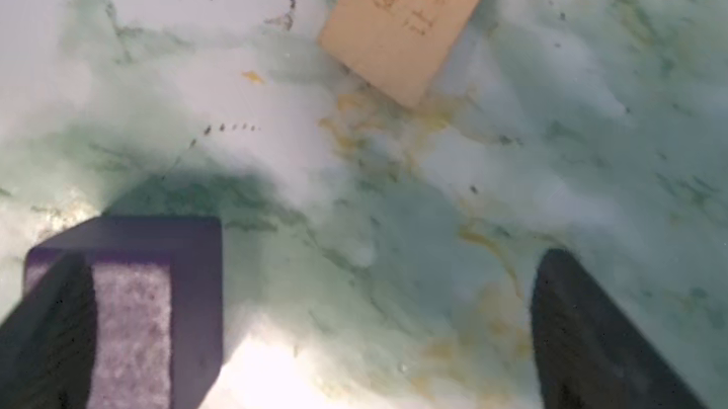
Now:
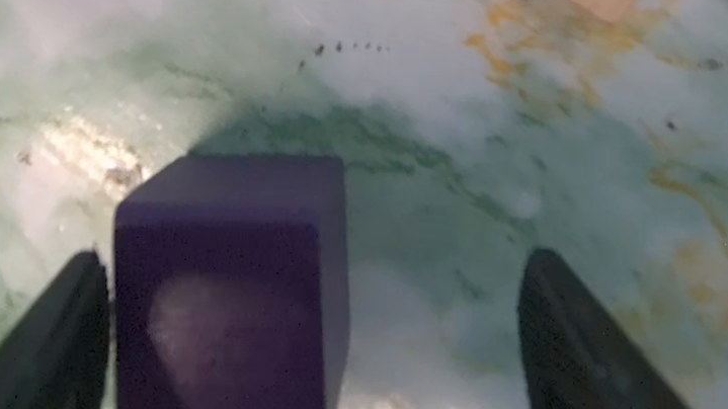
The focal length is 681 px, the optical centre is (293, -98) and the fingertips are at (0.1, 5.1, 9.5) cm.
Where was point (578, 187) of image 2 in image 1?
[404, 241]
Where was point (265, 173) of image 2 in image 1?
[164, 229]
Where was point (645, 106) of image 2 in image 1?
[454, 174]
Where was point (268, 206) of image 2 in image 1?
[166, 254]
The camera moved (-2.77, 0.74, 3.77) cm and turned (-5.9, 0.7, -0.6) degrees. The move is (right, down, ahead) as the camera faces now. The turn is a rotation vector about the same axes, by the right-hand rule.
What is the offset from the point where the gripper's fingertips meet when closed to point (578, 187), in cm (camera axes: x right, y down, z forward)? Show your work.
Same point in image 1: (404, 241)
Lens distortion: small
Corrected for the turn = (404, 241) rotated by (5.9, -0.7, 0.6) degrees = (388, 158)
Disparity in x = 388 - 578 = -190 px
Pixels from centre = 388 - 293 = 95 px
Depth = (focal length × move right - pixels from centre × move ahead) / disparity = (681 × (-2.77) - 95 × 3.77) / (-190) = (-1886.37 - 358.15) / (-190) = -2244.52 / (-190) = 11.8 cm
Right of the camera ≈ 4.9 cm
Down from the camera ≈ 4.6 cm
From the fingertips = (right, down, depth) - fingertips = (4.9, 4.6, 11.8) - (0.1, 5.1, 9.5) = (4.8, -0.5, 2.3) cm
If I closed now, would that point be between the fingertips? no
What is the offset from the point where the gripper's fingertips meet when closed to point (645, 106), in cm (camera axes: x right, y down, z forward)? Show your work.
Same point in image 1: (454, 174)
Lens distortion: small
Corrected for the turn = (454, 174) rotated by (5.9, -0.7, 0.6) degrees = (437, 97)
Disparity in x = 437 - 645 = -208 px
Pixels from centre = 437 - 293 = 144 px
Depth = (focal length × move right - pixels from centre × move ahead) / disparity = (681 × (-2.77) - 144 × 3.77) / (-208) = (-1886.37 - 542.88) / (-208) = -2429.25 / (-208) = 11.7 cm
Right of the camera ≈ 6.0 cm
Down from the camera ≈ 3.3 cm
From the fingertips = (right, down, depth) - fingertips = (6.0, 3.3, 11.7) - (0.1, 5.1, 9.5) = (5.9, -1.8, 2.2) cm
If I closed now, would that point be between the fingertips? no
